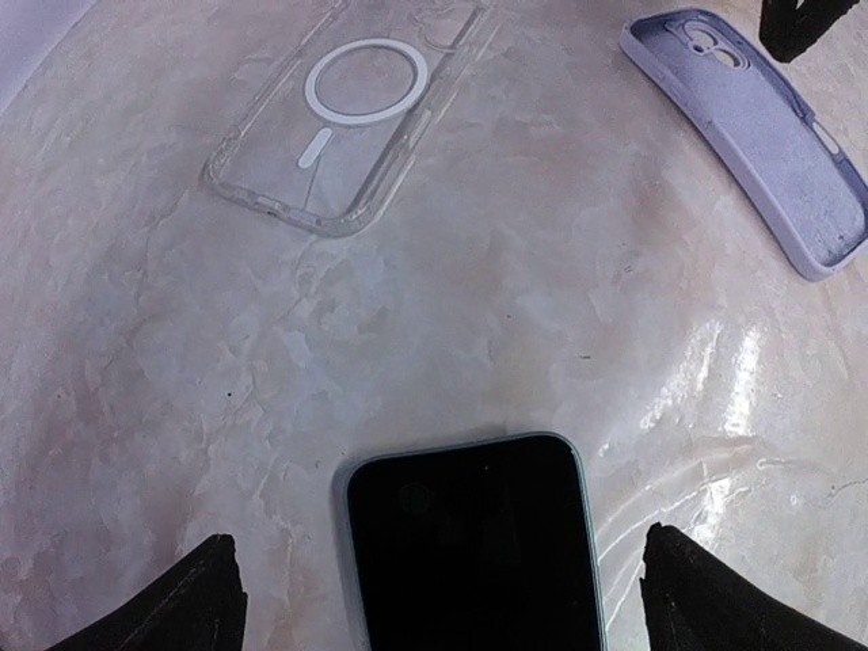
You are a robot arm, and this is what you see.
The approach-axis offset between the TCP and the black phone is 3.2 cm.
The forward distance from the fingertips along the gripper's axis to the phone case at pixel (x=318, y=155) is 12.8 cm.
To line the gripper up with the phone case at pixel (x=318, y=155), it needs to move 4.7 cm to the left.
The left-right offset of the black phone with respect to the end effector is 1.0 cm to the right.
Aiming the end effector at the phone case at pixel (x=318, y=155) requires, in the camera image, a move up.
